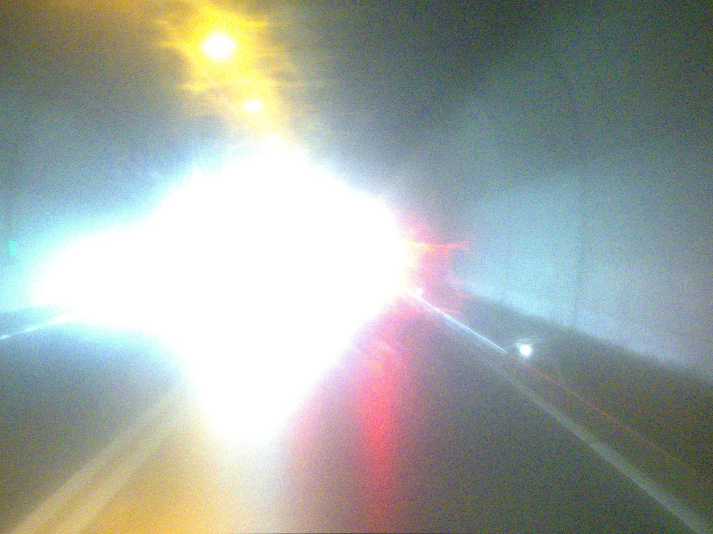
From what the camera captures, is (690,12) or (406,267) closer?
(690,12)

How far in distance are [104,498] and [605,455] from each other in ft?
12.8

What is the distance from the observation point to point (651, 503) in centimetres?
918

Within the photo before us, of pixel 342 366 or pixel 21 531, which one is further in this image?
pixel 342 366

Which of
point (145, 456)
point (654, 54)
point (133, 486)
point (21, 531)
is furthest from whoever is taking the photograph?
point (654, 54)

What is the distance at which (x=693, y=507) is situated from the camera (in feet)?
29.5

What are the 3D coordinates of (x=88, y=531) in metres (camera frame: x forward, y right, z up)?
(8.21, -1.44, -1.42)

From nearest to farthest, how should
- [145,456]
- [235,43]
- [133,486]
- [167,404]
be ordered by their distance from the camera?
[133,486]
[145,456]
[167,404]
[235,43]

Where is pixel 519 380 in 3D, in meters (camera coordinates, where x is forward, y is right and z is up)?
(16.96, 1.81, -1.26)

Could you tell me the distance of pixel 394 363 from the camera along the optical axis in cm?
2581

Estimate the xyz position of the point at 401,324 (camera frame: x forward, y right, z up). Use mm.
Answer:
(25808, 767, -970)

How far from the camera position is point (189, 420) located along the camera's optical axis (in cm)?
1295

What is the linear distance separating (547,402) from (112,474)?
572 centimetres

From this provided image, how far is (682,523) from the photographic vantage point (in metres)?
8.44

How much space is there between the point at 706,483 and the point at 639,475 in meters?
0.94

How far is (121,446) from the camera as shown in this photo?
11136 millimetres

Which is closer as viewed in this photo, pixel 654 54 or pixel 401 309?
pixel 654 54

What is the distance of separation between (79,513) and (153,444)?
132 inches

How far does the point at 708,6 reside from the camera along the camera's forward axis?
14.0 m

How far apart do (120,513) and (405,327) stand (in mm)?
17205

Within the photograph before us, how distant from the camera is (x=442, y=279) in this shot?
2589cm

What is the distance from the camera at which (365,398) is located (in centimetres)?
2573

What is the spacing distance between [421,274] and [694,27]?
446 inches
